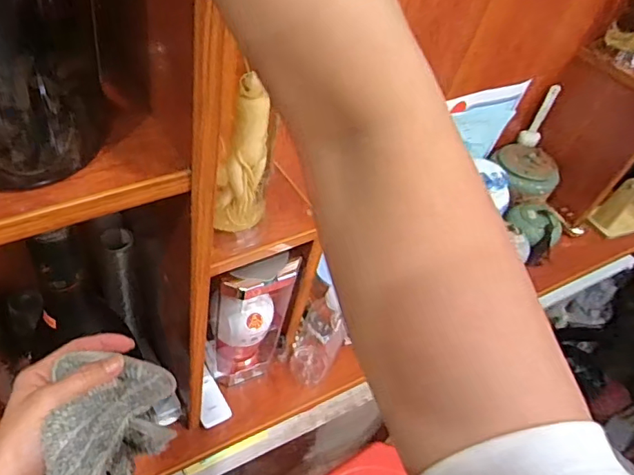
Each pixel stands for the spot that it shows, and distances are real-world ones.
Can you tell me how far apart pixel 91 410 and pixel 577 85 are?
1.085m

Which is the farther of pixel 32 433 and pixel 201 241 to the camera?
pixel 201 241

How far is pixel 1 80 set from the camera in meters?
0.294

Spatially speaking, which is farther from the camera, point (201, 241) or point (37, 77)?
point (201, 241)

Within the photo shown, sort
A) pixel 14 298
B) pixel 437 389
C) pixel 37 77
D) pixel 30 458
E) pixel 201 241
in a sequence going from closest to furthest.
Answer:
pixel 437 389, pixel 30 458, pixel 37 77, pixel 201 241, pixel 14 298

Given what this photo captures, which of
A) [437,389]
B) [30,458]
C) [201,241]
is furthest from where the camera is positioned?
[201,241]

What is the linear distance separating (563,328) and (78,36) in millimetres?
1517

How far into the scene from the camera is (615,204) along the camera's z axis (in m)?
1.167

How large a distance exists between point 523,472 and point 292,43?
0.575ft

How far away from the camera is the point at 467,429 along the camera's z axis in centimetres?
19.1

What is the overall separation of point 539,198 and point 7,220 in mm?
1031

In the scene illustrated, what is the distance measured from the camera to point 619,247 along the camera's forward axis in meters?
1.213

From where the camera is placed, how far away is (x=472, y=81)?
96.7 cm

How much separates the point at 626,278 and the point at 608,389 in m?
0.307

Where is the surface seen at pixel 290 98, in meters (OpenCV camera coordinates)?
(-0.015, -0.059, 0.223)

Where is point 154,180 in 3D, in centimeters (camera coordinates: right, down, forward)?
(-12.5, -4.3, 36.5)

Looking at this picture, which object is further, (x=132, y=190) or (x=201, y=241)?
(x=201, y=241)

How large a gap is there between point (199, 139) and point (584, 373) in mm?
1451

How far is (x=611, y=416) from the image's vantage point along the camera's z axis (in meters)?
1.539

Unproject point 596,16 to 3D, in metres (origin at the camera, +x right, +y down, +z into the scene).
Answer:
(0.453, -0.376, 1.021)

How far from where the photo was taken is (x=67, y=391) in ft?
0.926

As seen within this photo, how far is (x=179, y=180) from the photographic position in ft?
1.235

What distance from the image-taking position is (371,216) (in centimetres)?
21.1
